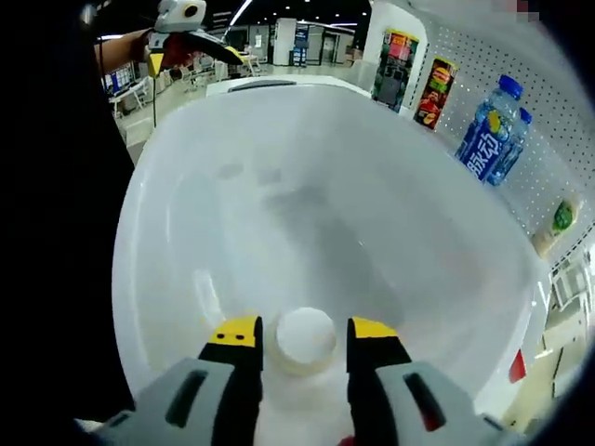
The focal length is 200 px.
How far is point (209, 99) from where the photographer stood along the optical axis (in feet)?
0.715

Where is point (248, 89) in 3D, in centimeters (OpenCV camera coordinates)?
(-8.8, -20.3, 23.7)

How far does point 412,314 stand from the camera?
0.777 ft

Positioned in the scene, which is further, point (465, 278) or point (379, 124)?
point (379, 124)

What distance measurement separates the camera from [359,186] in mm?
321

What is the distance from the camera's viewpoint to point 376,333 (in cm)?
8.1

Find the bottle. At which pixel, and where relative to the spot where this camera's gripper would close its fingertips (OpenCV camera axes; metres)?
[305,336], offset (-0.012, 0.012, -0.025)

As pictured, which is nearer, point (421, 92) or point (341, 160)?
point (341, 160)

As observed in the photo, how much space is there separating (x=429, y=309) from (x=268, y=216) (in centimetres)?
32.1

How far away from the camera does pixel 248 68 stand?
4006 mm

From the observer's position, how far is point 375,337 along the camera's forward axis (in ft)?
0.248

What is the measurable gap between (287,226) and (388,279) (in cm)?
20.5

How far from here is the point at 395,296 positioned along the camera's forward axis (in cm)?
27.4

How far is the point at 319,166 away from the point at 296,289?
0.238 meters

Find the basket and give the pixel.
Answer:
(167, 214)

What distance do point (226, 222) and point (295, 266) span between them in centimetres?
14.9

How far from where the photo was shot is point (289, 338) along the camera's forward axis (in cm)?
10.2

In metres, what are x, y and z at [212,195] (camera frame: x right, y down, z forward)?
(-0.172, -0.051, 0.327)

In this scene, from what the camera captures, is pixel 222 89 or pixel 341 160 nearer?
pixel 341 160
